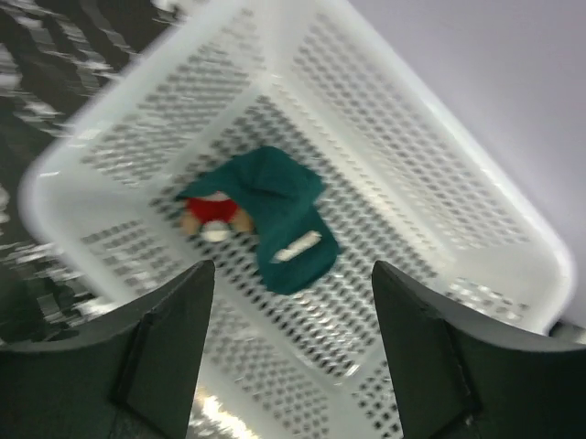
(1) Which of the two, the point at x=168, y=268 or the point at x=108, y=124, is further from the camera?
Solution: The point at x=168, y=268.
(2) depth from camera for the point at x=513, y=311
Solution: 29.8 cm.
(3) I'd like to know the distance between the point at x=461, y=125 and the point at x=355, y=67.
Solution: 9.4 cm.
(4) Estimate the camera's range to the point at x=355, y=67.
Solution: 28.5 cm.
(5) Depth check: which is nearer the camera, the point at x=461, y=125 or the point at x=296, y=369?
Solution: The point at x=461, y=125.
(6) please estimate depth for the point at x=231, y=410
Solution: 24.4 cm.
